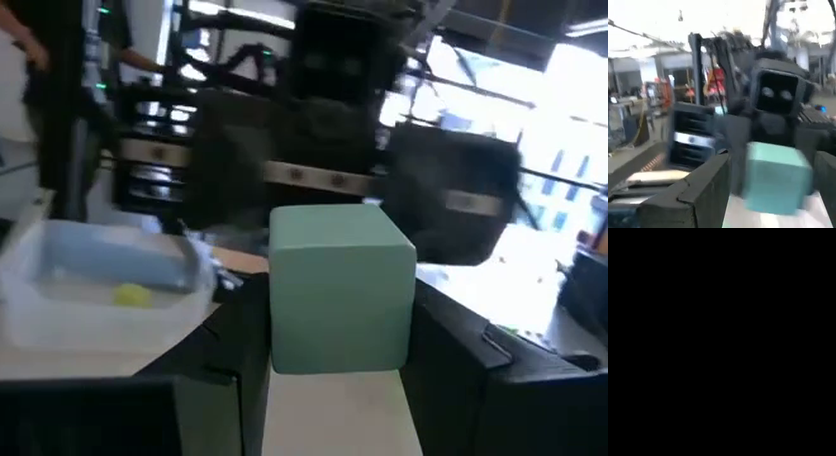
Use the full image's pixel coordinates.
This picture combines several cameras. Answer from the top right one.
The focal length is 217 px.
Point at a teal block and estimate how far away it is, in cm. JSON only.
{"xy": [776, 178], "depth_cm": 11.9}
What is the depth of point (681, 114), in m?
0.204
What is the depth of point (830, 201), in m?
0.090
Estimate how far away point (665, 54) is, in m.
4.756
